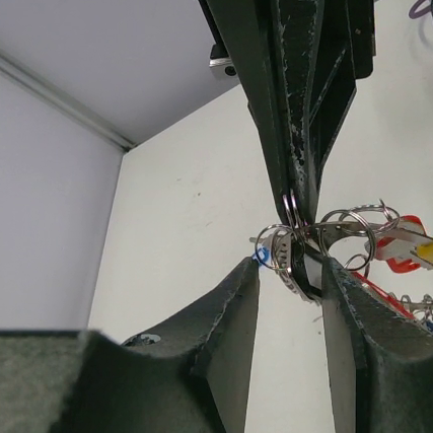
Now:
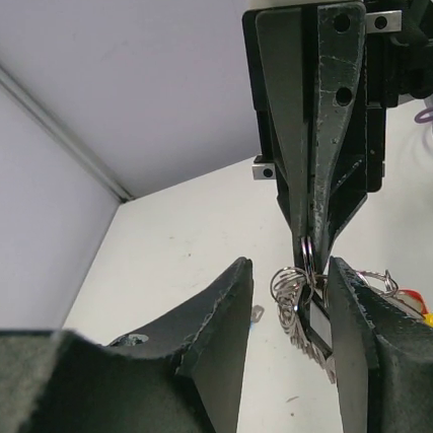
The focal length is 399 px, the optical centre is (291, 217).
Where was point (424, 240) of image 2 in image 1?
[432, 142]
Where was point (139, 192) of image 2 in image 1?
[139, 137]
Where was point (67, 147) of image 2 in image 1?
[55, 105]
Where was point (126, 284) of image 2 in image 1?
[144, 232]
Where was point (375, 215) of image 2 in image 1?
[379, 122]
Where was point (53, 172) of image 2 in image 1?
[48, 134]
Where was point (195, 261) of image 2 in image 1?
[205, 199]
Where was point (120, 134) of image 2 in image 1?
[103, 81]
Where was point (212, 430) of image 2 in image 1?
on the gripper
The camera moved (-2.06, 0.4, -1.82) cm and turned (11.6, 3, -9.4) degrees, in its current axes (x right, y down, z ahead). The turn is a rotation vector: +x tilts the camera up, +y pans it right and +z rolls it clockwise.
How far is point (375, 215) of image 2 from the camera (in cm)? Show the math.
Match in image 1: (379, 122)
Lens distortion: small
Corrected for the turn = (379, 122) rotated by (-11.6, -3, 9.4) degrees = (363, 218)
Disparity in x = 363 − 375 = -12 px
Pixels from centre = 363 − 291 = 72 px
Depth = (focal length × move right − pixels from centre × move ahead) / disparity = (399 × (-2.06) − 72 × (-1.82)) / (-12) = (-821.94 − (-131.04)) / (-12) = -690.9 / (-12) = 57.6 cm
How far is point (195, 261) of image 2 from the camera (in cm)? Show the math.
Match in image 1: (205, 199)
Lens distortion: small
Corrected for the turn = (205, 199) rotated by (-11.6, -3, 9.4) degrees = (180, 264)
Disparity in x = 180 − 195 = -15 px
Pixels from centre = 180 − 291 = -111 px
Depth = (focal length × move right − pixels from centre × move ahead) / disparity = (399 × (-2.06) − (-111) × (-1.82)) / (-15) = (-821.94 − 202.02) / (-15) = -1023.96 / (-15) = 68.3 cm
